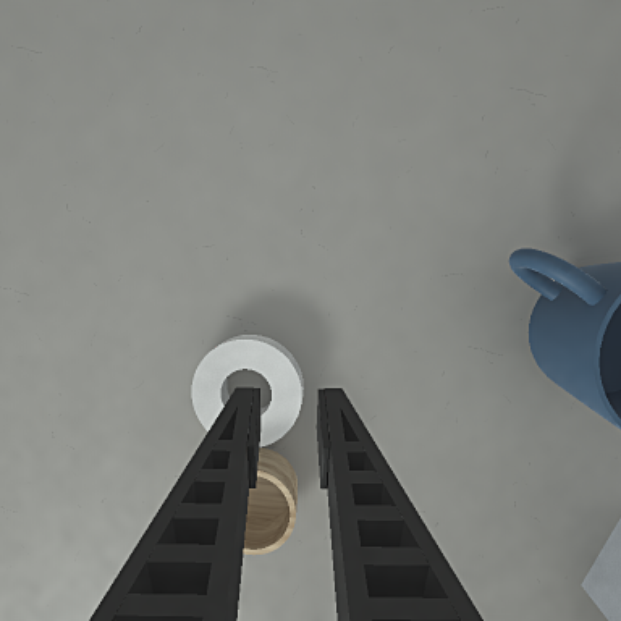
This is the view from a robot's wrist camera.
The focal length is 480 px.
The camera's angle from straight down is 6 degrees.
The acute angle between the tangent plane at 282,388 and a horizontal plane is 0 degrees.
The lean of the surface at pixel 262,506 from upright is 90 degrees.
